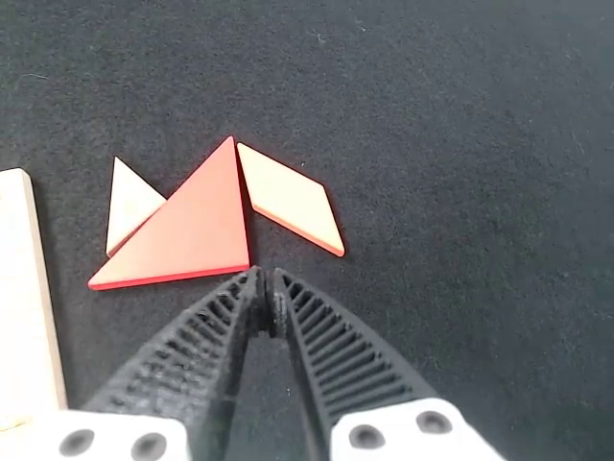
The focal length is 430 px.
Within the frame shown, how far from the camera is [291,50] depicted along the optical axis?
250 millimetres

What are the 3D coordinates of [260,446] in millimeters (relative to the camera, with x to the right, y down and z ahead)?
(-16, 88, 174)

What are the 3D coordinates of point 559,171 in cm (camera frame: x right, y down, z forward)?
(13.4, -2.7, 22.7)

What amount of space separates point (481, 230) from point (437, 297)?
0.041 meters

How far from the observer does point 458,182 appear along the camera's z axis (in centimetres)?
22.2

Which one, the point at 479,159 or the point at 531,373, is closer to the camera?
the point at 531,373

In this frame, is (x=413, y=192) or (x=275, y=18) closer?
(x=413, y=192)

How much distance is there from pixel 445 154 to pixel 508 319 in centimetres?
8.7

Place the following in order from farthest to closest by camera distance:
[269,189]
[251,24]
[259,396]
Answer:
1. [251,24]
2. [269,189]
3. [259,396]

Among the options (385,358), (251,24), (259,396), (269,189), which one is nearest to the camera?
(385,358)

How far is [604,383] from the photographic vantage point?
0.188 meters

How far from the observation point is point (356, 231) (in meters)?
0.209

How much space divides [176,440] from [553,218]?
0.682 ft

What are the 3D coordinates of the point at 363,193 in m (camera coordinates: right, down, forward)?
(0.031, -0.015, 0.217)

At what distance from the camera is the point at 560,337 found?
0.639ft

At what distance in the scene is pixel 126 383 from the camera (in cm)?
8.6

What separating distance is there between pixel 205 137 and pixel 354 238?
0.093m

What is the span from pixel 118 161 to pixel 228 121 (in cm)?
5.9

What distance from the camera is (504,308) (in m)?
0.199

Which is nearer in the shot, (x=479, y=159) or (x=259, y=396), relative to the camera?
(x=259, y=396)

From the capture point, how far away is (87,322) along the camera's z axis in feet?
0.618

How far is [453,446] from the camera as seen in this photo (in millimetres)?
73

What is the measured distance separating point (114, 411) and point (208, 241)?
12.1cm
